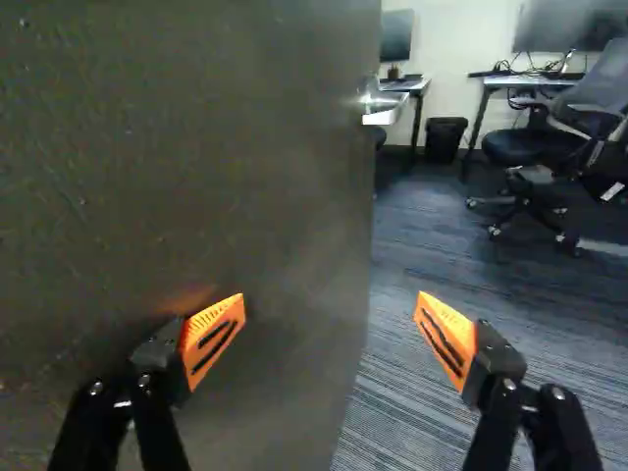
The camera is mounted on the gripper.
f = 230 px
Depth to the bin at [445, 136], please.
224.4 centimetres
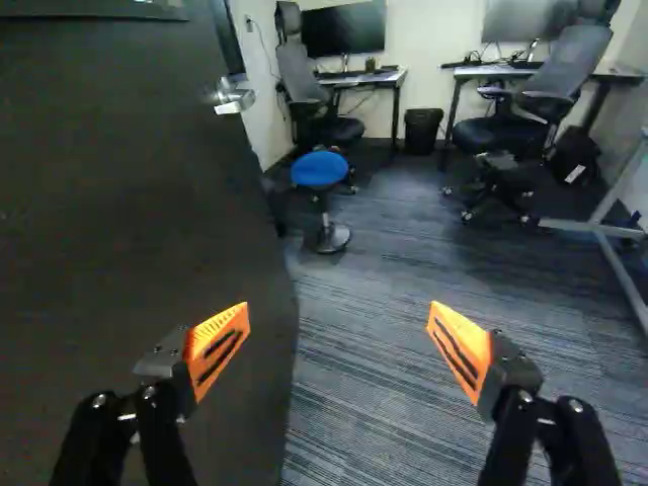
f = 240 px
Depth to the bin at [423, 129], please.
238.2 centimetres
